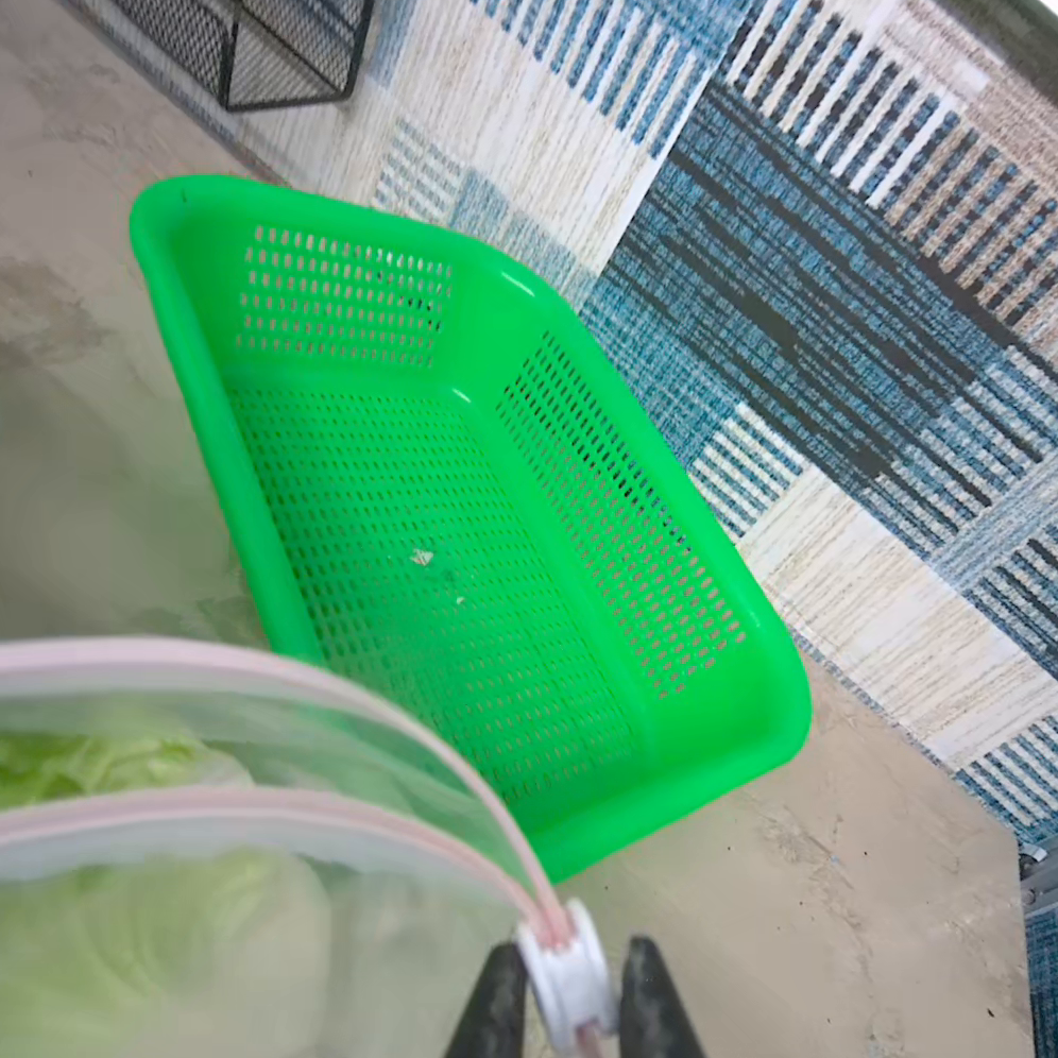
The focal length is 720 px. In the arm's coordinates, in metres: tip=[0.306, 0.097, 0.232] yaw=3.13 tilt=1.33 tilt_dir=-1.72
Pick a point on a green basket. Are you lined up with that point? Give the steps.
Green basket: at (491, 556)
Going straight down, the gripper lands at: (579, 996)
Gap right in the picture ≈ 0.045 m (measured parallel to the ground, though from here the point appears left of the landing spot)
Gap up in the picture ≈ 0.320 m
Picture right, in the arm's axes = (cos(yaw), sin(yaw)) = (cos(3.13), sin(3.13)) = (-1.000, 0.012)
Picture up, in the arm's axes = (-sin(yaw), cos(yaw)) = (-0.012, -1.000)
Move = gap right × picture right + gap up × picture up = 0.045 × (-1.000, 0.012) + 0.320 × (-0.012, -1.000) = (-0.049, -0.319) m
Goal = tip + move = (0.306, 0.097) + (-0.049, -0.319) = (0.257, -0.222) m
Distance to move = √((-0.049)² + (-0.319)²) = 0.323 m
Lined up (within 0.02 m)? 0.323 ≥ 0.02, so no
